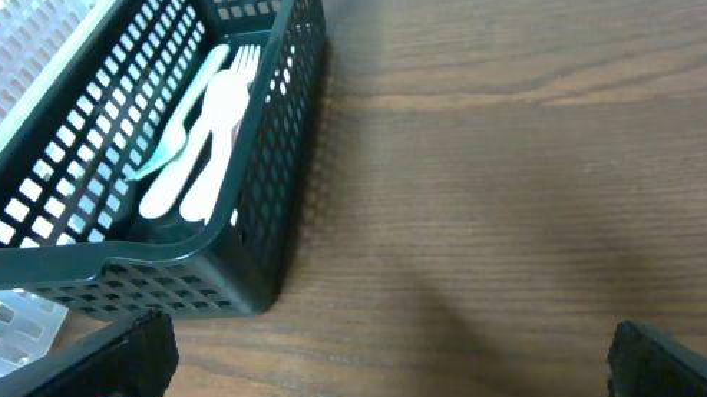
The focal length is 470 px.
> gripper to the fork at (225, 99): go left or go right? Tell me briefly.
The fork at (225, 99) lies to the gripper's left.
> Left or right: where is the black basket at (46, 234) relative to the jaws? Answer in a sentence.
To bring the tool in line with the black basket, nudge it left.
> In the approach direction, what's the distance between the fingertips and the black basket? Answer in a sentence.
Counting only the direction the gripper points, the black basket is ahead of the jaw tips by 5.0 inches.
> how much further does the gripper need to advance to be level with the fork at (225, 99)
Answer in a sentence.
Counting only the direction the gripper points, the fork at (225, 99) is ahead of the jaw tips by 9.8 inches.
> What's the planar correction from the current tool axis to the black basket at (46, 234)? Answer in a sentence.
Move the gripper 6.8 inches to the left and 1.9 inches down.
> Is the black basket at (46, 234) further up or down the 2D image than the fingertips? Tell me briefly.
The black basket at (46, 234) is further up in the 2D image.
